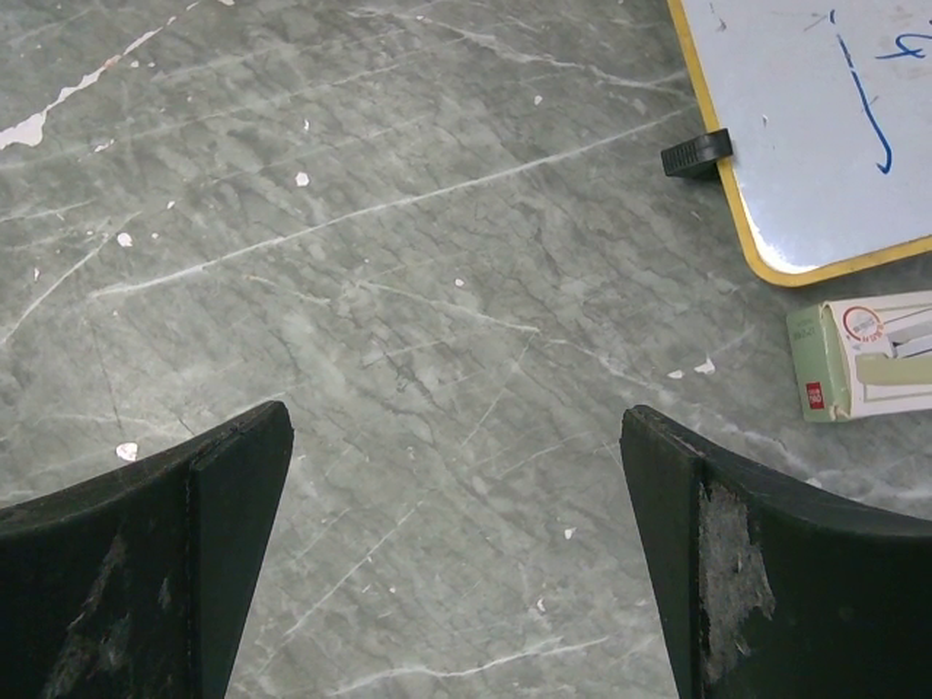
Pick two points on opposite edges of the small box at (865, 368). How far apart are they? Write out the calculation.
Physical size ≈ 5.2 cm
Endpoints: (858, 298), (871, 414)
Size in the image = √((871 - 858)² + (414 - 298)²) = 117 px
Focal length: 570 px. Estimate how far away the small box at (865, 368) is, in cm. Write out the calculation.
Distance = focal length × physical size / size in the image = 570 × 5.2 / 117 = 25.3 cm
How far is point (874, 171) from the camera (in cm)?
24.5
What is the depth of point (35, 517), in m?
0.070
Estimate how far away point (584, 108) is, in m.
0.304
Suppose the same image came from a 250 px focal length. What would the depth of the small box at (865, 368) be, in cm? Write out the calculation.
Distance = focal length × physical size / size in the image = 250 × 5.2 / 117 = 11.1 cm
